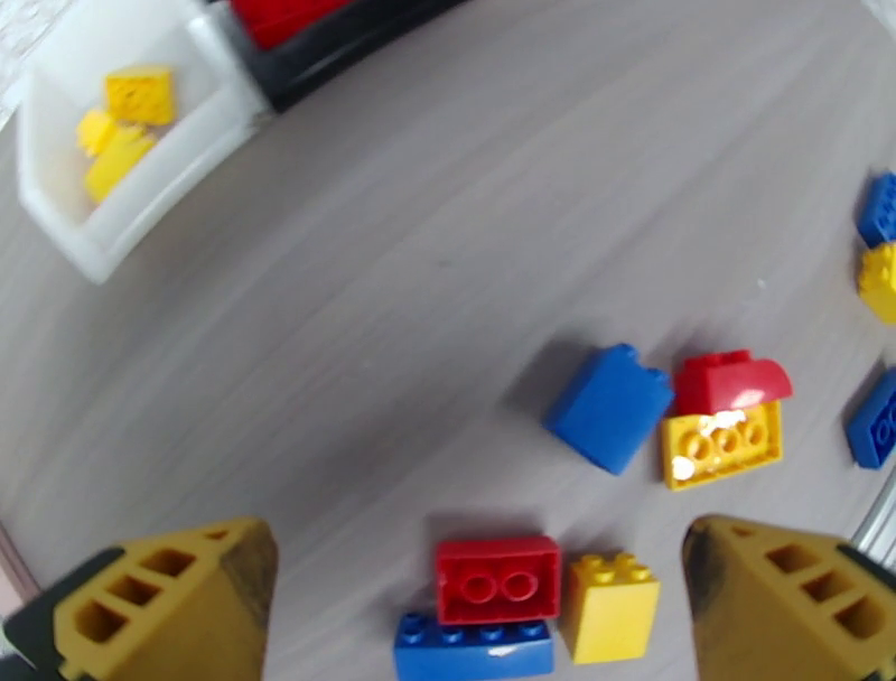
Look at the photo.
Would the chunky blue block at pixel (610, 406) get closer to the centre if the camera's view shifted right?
Yes.

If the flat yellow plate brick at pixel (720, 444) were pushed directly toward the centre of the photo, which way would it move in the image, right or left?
Left.

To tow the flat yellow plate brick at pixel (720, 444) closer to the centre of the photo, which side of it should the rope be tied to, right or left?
Left.

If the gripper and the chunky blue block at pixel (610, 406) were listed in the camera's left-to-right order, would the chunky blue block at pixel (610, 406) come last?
Yes.

